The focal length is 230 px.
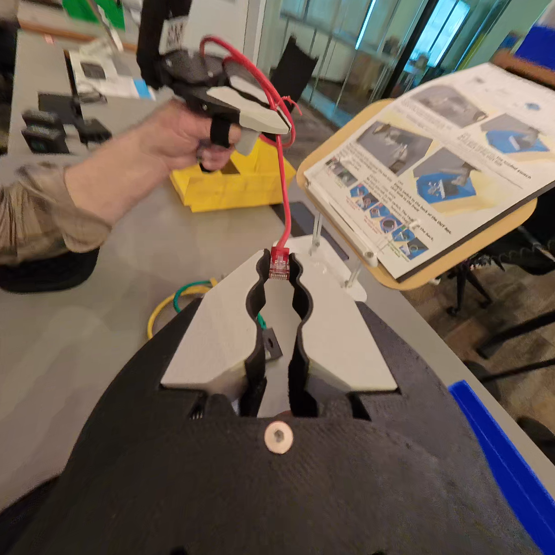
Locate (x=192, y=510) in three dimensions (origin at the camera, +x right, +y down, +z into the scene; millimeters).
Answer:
(-15, 40, 40)

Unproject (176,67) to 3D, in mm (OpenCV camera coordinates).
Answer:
(-107, -221, 246)

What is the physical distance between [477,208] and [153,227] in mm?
592

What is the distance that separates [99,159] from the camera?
303 millimetres

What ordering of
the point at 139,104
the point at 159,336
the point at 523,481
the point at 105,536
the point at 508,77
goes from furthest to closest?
the point at 139,104 → the point at 508,77 → the point at 523,481 → the point at 159,336 → the point at 105,536

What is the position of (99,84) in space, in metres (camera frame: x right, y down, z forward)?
(-0.751, -0.811, 0.980)

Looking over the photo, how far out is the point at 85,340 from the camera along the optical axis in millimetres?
350

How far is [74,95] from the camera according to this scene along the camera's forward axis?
86.7cm

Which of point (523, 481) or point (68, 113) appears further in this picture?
point (68, 113)

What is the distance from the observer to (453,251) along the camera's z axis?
334mm

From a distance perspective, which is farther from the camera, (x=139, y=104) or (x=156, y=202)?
(x=139, y=104)

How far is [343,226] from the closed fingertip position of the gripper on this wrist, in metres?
0.275

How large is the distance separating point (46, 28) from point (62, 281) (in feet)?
5.451

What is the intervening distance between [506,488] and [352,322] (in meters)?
0.461

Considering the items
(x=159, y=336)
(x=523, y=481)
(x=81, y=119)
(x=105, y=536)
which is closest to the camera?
(x=105, y=536)

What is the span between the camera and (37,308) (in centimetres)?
35.9

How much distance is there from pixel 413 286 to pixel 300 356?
0.332 metres

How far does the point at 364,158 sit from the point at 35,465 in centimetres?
63.8

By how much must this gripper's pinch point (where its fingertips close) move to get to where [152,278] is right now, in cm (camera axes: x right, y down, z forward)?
(-23.7, 1.7, 28.8)

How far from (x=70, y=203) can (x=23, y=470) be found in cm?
31.5

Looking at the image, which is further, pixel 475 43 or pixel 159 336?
pixel 475 43

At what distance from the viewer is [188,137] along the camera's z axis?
0.950ft

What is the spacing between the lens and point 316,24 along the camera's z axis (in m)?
3.999

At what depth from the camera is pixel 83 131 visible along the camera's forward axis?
717 millimetres

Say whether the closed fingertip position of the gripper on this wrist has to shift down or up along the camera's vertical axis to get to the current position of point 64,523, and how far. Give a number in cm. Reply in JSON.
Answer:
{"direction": "down", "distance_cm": 5.6}

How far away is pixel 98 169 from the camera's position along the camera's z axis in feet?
0.999

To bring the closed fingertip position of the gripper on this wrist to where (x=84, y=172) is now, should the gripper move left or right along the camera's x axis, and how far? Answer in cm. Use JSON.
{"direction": "left", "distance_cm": 25.1}
